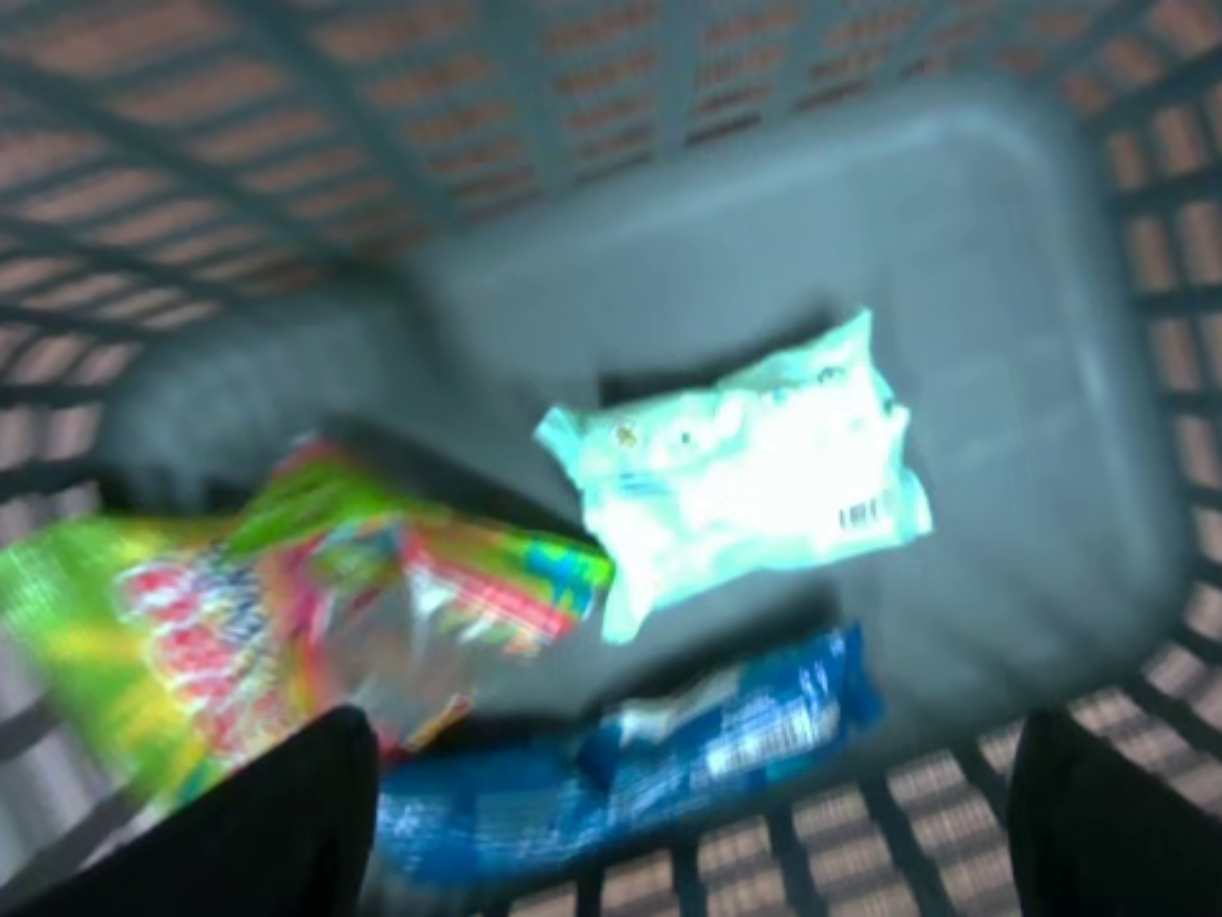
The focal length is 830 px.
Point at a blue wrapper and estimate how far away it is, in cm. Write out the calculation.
Location: (495, 813)
Opposite edges: (611, 713), (647, 830)
Size in pixels = √((647 - 611)² + (830 - 713)²) = 122 px
True size ≈ 4.2 cm
Depth = focal length × true size / size in pixels = 830 × 4.2 / 122 = 28.6 cm
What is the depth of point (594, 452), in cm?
27.5
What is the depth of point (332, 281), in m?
0.277
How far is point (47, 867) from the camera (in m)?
0.219
